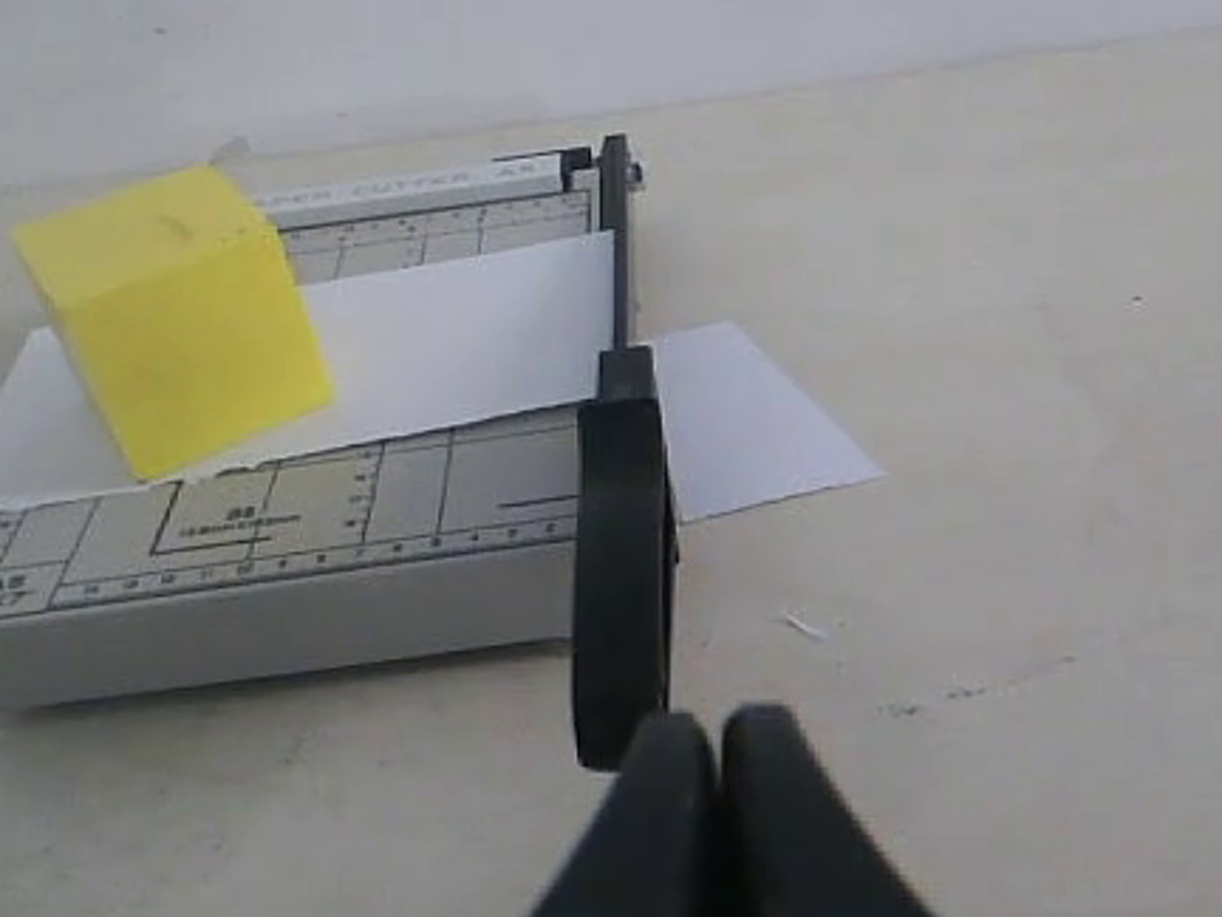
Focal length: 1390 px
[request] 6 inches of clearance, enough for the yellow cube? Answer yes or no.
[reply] yes
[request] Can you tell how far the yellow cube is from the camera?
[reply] 15.0 inches
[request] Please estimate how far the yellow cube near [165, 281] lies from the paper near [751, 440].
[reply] 7.1 inches
